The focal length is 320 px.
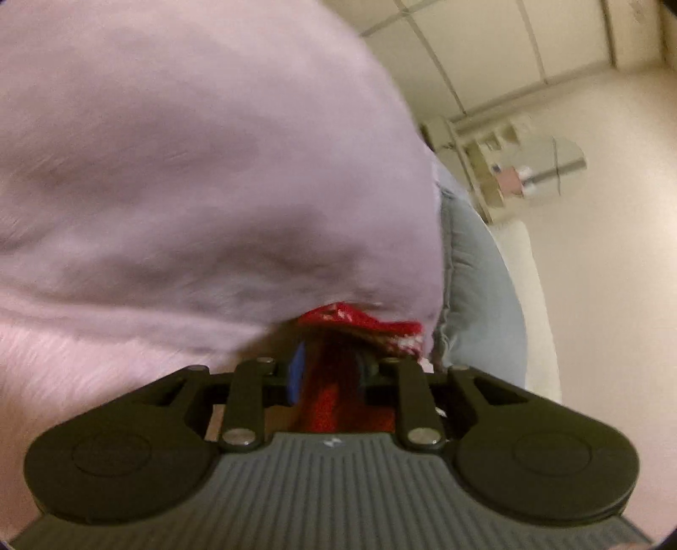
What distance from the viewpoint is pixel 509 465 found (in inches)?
1.93

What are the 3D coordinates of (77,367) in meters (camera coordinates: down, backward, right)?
(0.038, -0.099, -0.112)

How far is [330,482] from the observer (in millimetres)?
52

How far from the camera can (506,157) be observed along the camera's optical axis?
139.6 cm

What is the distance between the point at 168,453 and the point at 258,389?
0.107ft

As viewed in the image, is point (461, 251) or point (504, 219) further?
point (504, 219)

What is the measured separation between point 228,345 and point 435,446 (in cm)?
13.6

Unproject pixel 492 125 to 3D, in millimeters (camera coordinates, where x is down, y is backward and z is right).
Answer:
(-872, -1461, 891)

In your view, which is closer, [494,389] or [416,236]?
[494,389]

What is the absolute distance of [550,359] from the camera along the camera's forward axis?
1.034 m

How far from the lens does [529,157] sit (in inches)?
52.30

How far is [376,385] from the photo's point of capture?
0.313 feet

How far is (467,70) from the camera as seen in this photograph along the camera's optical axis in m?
1.341

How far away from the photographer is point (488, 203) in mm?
1360

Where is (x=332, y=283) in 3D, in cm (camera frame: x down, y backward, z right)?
(0.2, -20.3, -0.1)

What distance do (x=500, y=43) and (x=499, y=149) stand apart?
24.44 inches

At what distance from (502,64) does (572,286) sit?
1.238m

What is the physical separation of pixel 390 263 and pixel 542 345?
1181mm

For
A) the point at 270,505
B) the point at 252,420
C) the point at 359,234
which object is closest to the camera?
the point at 270,505

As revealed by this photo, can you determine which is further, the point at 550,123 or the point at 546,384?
the point at 550,123

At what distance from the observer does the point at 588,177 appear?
114.9 centimetres

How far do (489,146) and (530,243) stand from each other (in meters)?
0.564

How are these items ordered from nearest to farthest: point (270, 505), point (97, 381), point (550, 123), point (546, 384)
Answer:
1. point (270, 505)
2. point (97, 381)
3. point (546, 384)
4. point (550, 123)
